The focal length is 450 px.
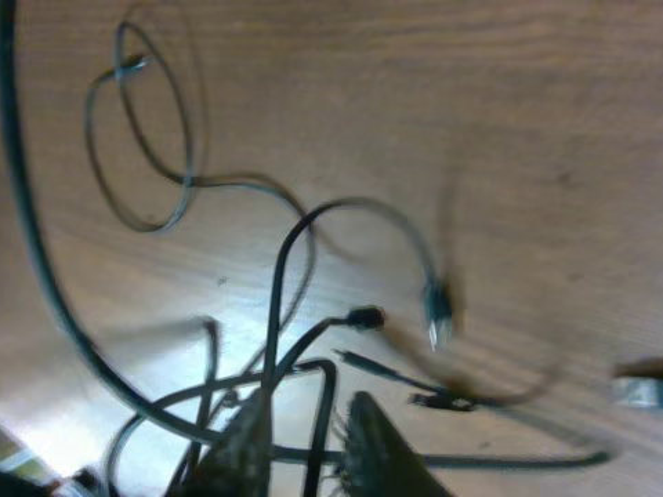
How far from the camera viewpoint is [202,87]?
1.002ft

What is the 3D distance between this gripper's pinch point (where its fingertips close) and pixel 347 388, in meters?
0.212

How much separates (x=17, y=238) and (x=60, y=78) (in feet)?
0.740

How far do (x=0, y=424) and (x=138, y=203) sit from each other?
23.37 inches

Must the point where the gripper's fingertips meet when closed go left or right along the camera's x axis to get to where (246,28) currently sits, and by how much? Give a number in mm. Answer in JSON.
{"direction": "left", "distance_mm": 49}

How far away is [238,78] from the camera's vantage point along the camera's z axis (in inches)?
11.31

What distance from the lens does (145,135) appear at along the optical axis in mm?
349

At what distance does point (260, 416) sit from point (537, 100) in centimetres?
18.8

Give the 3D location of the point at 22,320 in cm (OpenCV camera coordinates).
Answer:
(-39.7, 9.3, 55.9)

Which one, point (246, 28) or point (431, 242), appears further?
point (246, 28)

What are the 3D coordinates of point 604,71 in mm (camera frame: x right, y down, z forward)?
(112, -73, 187)

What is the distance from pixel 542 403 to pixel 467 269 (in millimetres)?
78

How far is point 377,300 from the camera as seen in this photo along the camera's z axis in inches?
10.62

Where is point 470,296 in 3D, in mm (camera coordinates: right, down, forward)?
(73, 25, 239)

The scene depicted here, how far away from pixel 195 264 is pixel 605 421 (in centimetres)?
28.2

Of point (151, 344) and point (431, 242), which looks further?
point (151, 344)

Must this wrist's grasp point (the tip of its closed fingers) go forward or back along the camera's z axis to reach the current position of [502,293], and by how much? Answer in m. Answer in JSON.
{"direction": "forward", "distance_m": 0.135}

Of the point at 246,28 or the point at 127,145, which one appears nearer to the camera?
the point at 246,28

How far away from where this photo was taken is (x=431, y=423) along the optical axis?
0.885 ft

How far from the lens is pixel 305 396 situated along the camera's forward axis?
1.049ft

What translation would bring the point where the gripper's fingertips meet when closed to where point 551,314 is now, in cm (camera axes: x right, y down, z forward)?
(11.0, -0.3, 12.4)

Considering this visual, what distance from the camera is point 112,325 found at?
0.440 metres

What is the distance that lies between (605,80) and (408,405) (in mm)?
199

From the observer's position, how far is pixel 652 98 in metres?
0.181

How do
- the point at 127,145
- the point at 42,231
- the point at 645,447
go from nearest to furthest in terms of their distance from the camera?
the point at 645,447 < the point at 127,145 < the point at 42,231

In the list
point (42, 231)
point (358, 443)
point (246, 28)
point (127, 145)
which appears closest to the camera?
point (358, 443)

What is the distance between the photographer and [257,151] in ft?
0.958
